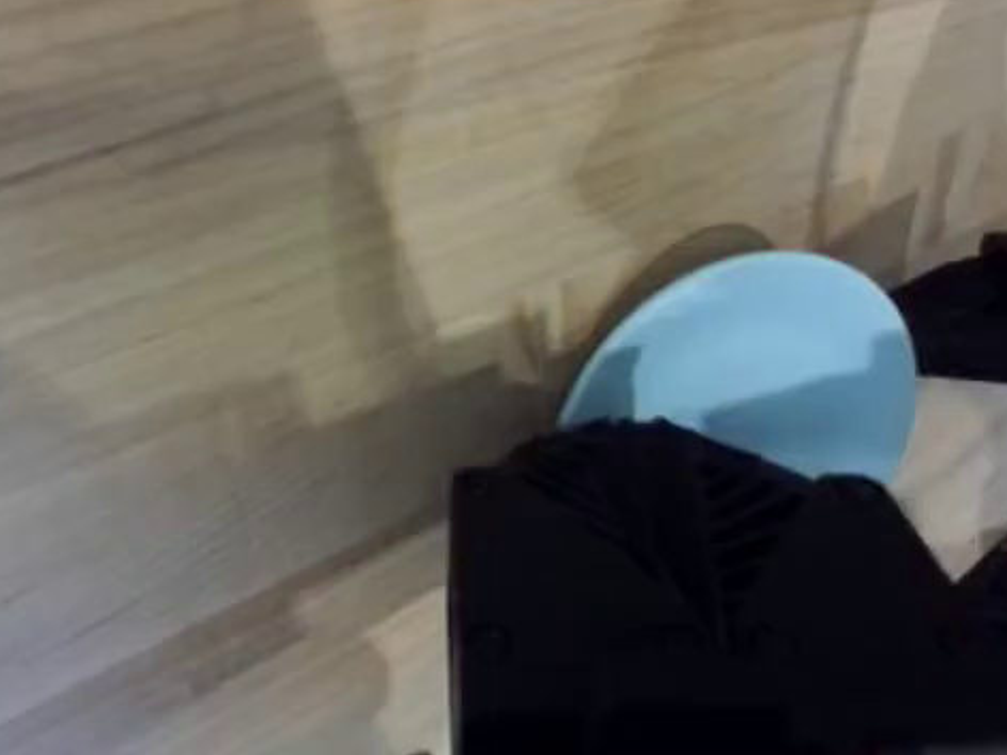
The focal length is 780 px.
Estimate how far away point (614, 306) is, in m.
0.197
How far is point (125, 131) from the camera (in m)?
0.118
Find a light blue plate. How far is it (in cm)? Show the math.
Location: (757, 353)
Edge pixels: (619, 326), (913, 385)
Size in the image = sqrt((913 - 619)**2 + (385 - 326)**2) = 300 px
Physical size ~ 7.5 cm
Distance = focal length * physical size / size in the image = 780 * 7.5 / 300 = 19.5 cm
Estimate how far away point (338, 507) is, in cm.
17.2
